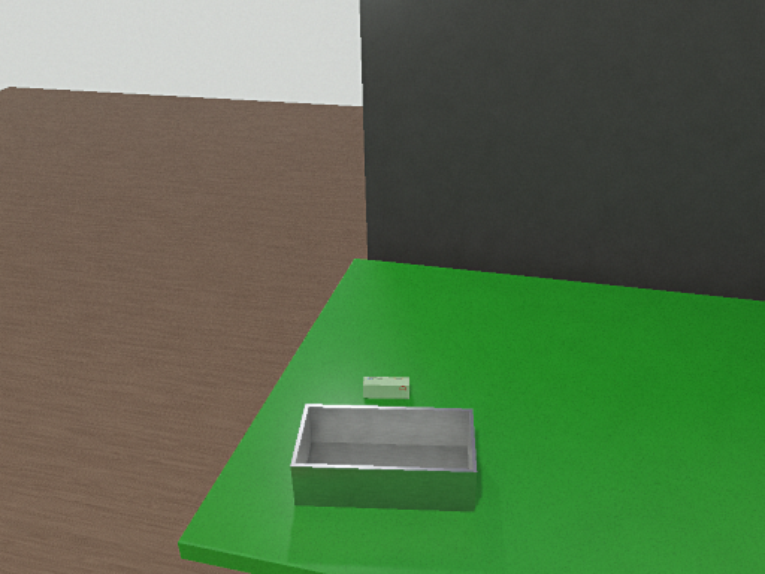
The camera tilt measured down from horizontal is 30°.
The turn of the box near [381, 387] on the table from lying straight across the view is 3°.
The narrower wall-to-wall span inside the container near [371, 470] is 3.9 in.
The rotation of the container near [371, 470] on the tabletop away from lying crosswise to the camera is 4°.
